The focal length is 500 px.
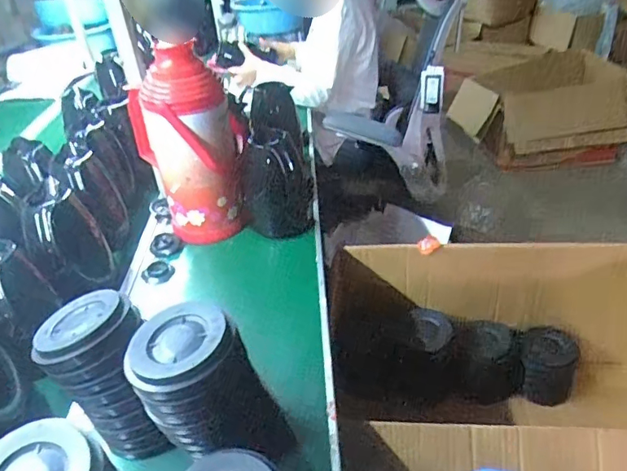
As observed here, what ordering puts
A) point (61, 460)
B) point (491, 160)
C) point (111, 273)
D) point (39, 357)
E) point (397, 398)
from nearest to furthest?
point (61, 460) < point (39, 357) < point (111, 273) < point (397, 398) < point (491, 160)

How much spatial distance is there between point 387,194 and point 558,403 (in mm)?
855

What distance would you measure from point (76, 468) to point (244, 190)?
0.608 metres

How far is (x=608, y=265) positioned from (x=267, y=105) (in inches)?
31.42

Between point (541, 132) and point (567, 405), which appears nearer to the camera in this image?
point (567, 405)

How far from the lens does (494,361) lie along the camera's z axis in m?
1.057

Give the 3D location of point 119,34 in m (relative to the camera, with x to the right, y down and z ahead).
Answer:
(-0.354, -0.366, 0.917)

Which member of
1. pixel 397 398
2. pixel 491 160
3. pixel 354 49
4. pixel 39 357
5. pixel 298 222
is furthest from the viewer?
pixel 491 160

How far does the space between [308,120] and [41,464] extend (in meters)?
1.176

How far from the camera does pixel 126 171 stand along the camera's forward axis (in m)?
1.097

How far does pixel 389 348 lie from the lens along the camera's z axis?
1.089 metres

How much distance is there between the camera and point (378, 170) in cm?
160.4

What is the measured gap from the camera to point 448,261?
1044mm

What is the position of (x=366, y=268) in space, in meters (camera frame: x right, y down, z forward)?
(0.112, 0.070, 1.069)

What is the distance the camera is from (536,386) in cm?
108.4

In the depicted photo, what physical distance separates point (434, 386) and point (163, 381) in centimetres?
74.4

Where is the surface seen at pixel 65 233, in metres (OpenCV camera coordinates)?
(-0.410, -0.003, 0.832)

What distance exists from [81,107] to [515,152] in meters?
1.990

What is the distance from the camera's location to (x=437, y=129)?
1.690 m

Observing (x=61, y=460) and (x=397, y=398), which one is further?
(x=397, y=398)

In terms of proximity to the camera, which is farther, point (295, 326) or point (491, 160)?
point (491, 160)

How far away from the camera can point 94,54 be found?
204.4 cm

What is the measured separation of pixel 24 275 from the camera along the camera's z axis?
2.379 feet
